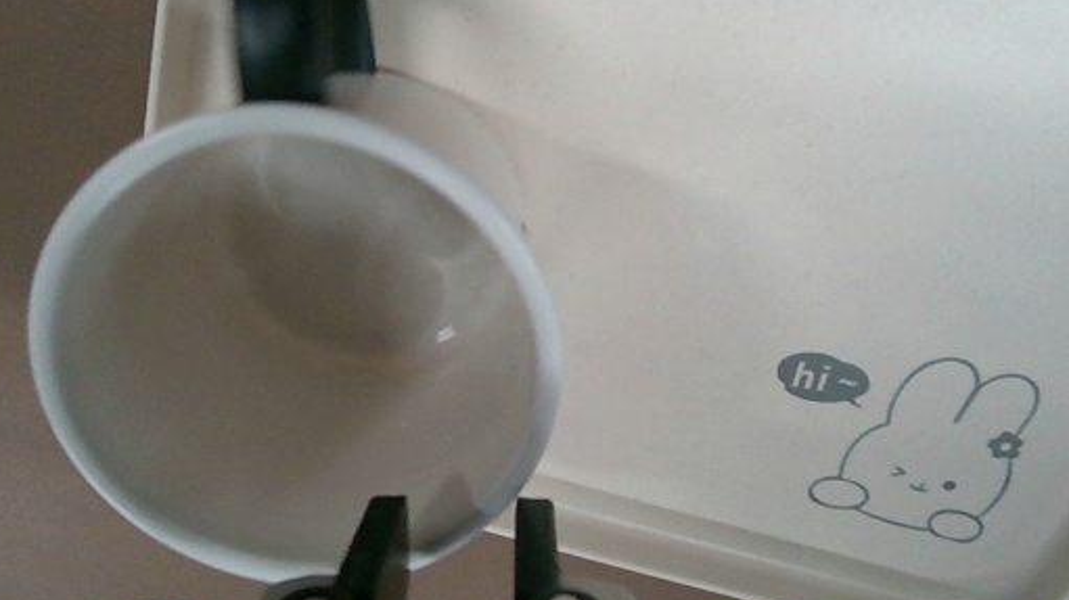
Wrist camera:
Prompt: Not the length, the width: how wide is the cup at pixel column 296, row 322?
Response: 10 cm.

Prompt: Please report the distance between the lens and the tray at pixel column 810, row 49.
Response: 20 cm.

